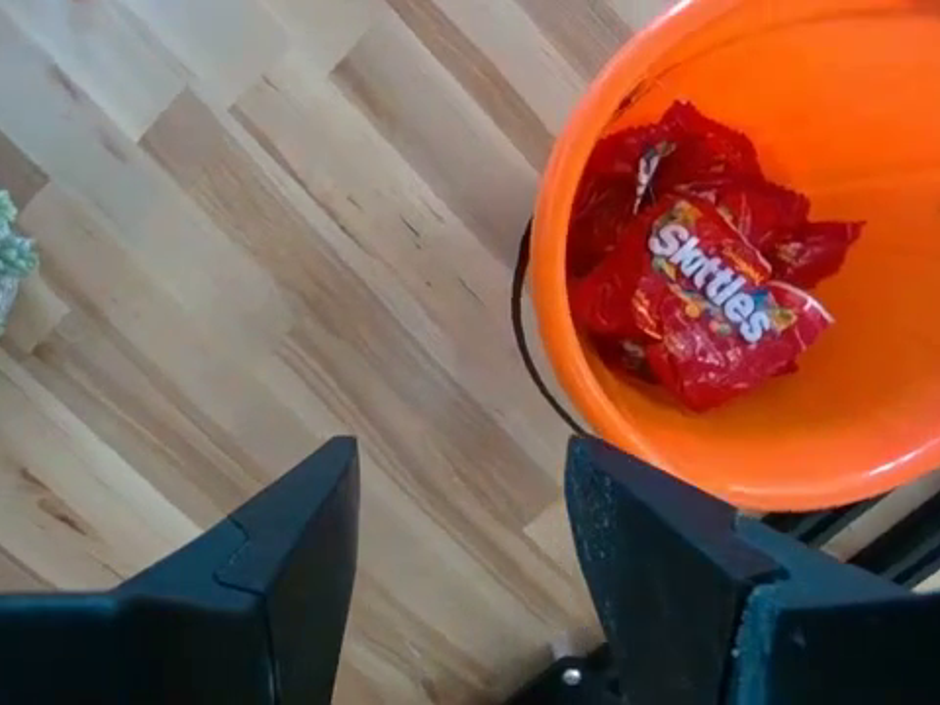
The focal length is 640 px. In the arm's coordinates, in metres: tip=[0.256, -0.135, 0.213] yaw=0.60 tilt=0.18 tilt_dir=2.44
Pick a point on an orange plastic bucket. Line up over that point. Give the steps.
Orange plastic bucket: at (872, 87)
Going straight down, the gripper lands at: (455, 306)
Error right in the picture: about 0.145 m
Error up in the picture: about 0.090 m
Picture right, in the arm's axes = (cos(yaw), sin(yaw)) = (cos(0.60), sin(0.60)) = (0.825, 0.565)
Picture up, in the arm's axes = (-sin(yaw), cos(yaw)) = (-0.565, 0.825)
Move = error right * picture right + error up * picture up = 0.145 * (0.825, 0.565) + 0.090 * (-0.565, 0.825) = (0.069, 0.156) m
Goal = tip + move = (0.256, -0.135) + (0.069, 0.156) = (0.325, 0.021) m
Distance to move = sqrt(0.069^2 + 0.156^2) = 0.171 m
Lined up already (within 0.02 m)? 0.171 >= 0.02, so no
